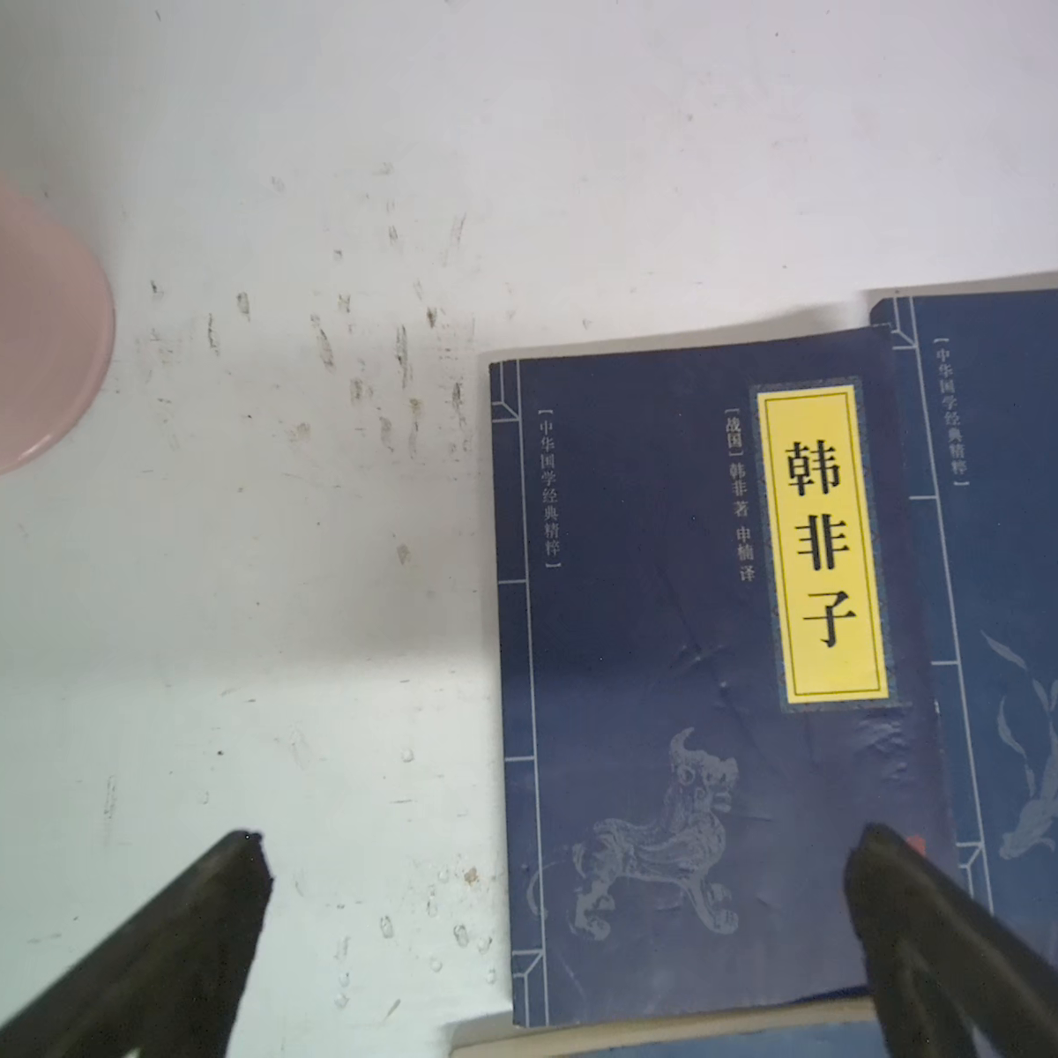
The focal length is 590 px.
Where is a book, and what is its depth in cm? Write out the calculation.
Position in the image: (719, 692)
Endpoints: (502, 695), (928, 659)
Size in the image = √((928 − 502)² + (695 − 659)²) = 428 px
Physical size ≈ 12.8 cm
Distance = focal length × physical size ÷ size in the image = 590 × 12.8 ÷ 428 = 17.6 cm
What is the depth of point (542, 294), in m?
0.21
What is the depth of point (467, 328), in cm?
20.5
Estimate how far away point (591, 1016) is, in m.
0.17
